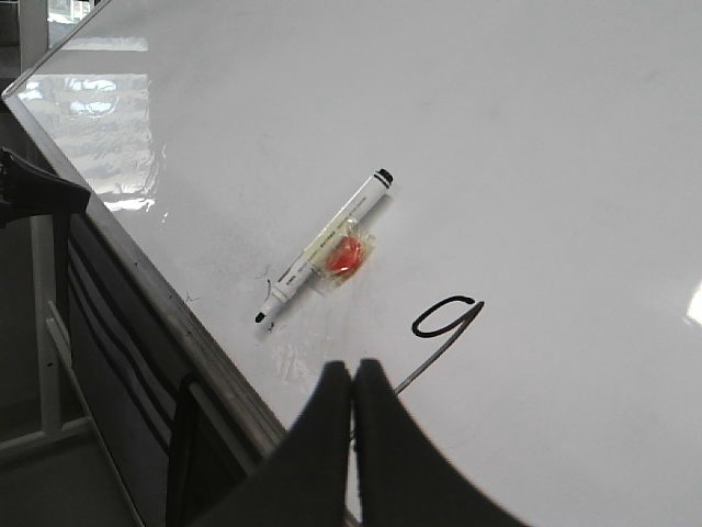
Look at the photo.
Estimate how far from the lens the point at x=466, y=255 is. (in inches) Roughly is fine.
13 inches
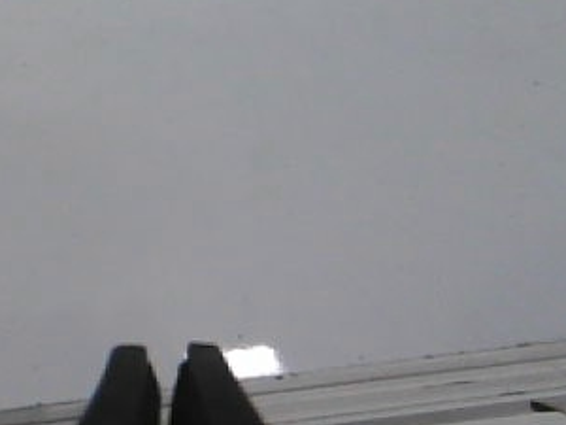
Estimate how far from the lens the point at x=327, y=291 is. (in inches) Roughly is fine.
7 inches
